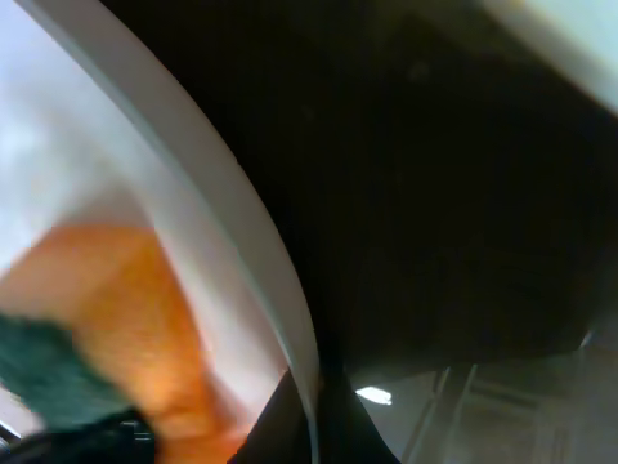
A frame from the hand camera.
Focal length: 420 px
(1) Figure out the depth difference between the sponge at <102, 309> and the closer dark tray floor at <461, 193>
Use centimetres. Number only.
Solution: 3.2
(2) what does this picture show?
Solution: a blurry close-up of a curved white rim, with something orange and dark green on the left and a dark surface on the right.
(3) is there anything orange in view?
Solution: yes, on the left side
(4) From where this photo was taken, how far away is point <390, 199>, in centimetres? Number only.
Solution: 6.6
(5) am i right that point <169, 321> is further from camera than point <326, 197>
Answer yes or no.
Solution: yes
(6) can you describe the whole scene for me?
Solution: a smooth white curved edge, like the rim of a dish or bowl, sweeps down through the middle of the view, with an orange and dark green item on its left. to the right is a very dark area with part of another pale, curved thing in the top corner. black gripper tips show at the bottom, near a greyish surface with some shiny reflections.
